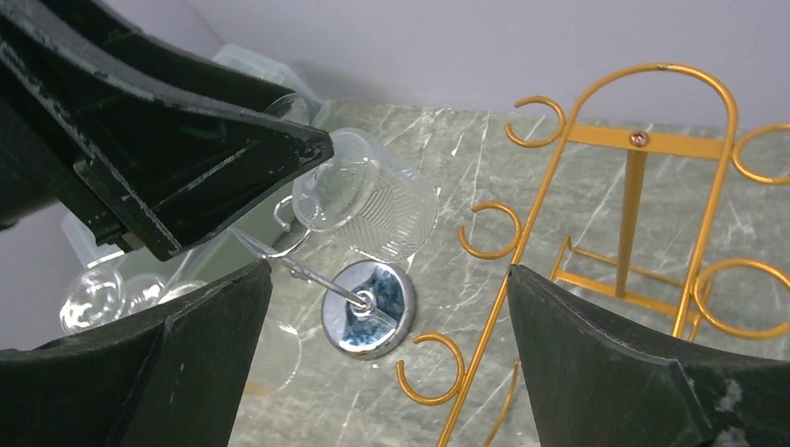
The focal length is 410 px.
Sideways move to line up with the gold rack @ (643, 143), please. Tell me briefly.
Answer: Something like 133 millimeters to the right.
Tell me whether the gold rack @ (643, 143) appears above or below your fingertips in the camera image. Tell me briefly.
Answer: The gold rack @ (643, 143) appears above the fingertips in the camera image.
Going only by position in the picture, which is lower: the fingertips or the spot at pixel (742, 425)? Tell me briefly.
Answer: The spot at pixel (742, 425) is lower in the picture.
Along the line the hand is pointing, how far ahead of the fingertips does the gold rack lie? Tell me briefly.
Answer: About 88 millimeters, forward only.
